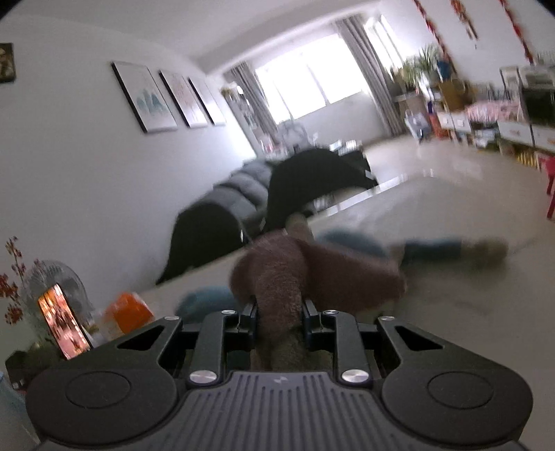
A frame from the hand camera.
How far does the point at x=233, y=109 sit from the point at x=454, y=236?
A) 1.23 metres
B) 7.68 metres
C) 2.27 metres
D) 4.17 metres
D) 4.17 metres
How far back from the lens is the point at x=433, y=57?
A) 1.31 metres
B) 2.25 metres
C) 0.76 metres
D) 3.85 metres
B) 2.25 metres
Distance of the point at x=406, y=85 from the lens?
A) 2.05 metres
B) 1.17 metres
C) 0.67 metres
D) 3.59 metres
D) 3.59 metres
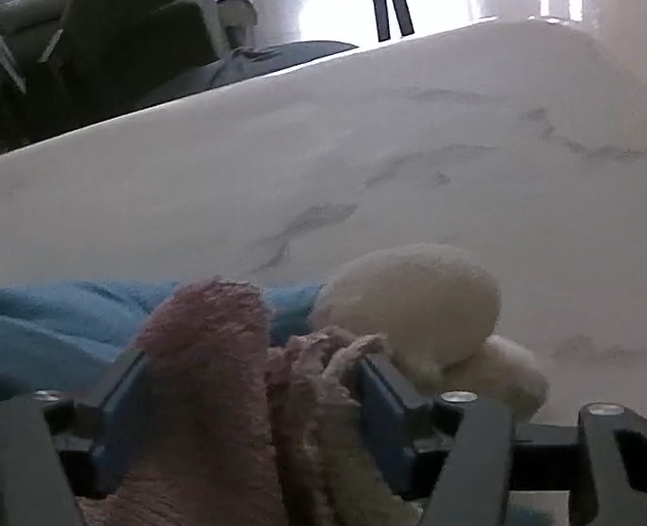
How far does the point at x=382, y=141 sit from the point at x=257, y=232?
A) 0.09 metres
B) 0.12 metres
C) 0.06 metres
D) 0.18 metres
A) 0.09 metres
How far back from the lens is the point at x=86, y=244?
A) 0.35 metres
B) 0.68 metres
A) 0.35 metres
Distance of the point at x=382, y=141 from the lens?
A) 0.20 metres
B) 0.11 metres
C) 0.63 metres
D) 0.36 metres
D) 0.36 metres
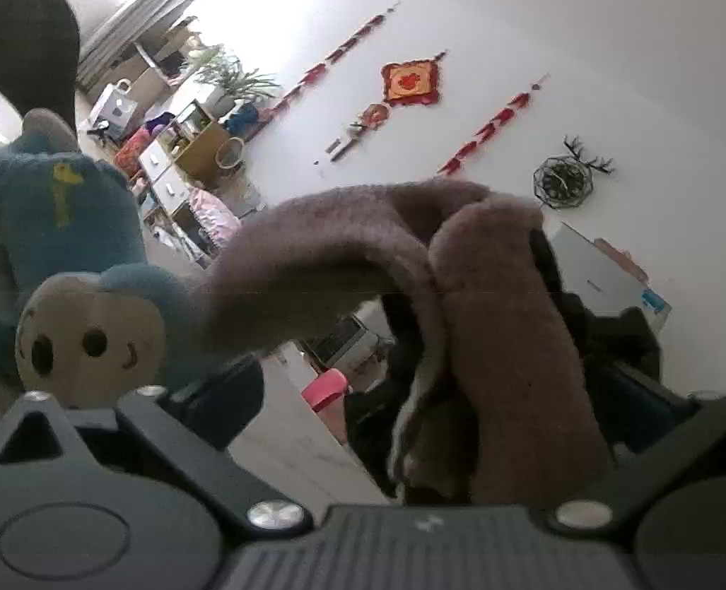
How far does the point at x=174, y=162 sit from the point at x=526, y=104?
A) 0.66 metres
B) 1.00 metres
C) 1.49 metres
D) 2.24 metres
D) 2.24 metres
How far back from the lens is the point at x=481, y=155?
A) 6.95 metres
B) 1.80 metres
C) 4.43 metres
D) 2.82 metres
D) 2.82 metres
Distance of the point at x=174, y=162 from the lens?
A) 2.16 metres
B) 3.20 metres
B) 3.20 metres
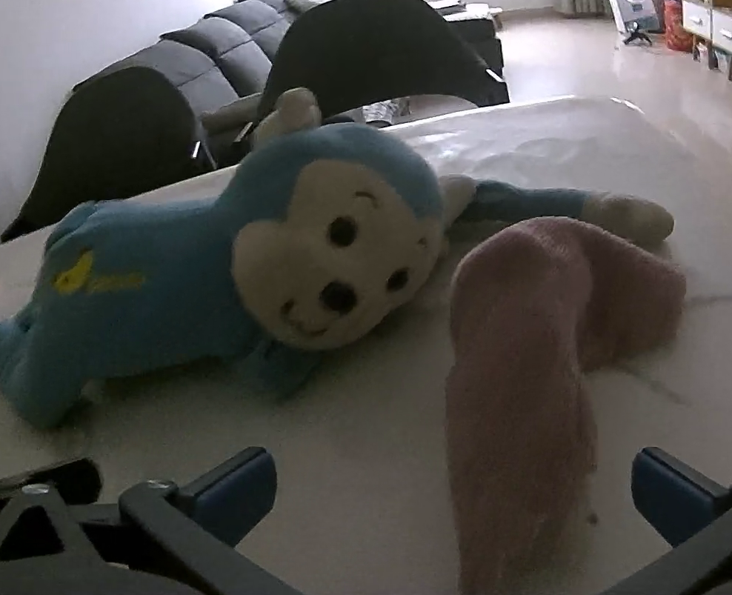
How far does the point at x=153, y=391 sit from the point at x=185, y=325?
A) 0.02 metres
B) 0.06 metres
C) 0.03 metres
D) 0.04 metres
B) 0.06 metres
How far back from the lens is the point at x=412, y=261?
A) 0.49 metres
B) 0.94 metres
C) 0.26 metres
C) 0.26 metres
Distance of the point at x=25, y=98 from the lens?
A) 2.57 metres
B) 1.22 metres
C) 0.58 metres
B) 1.22 metres
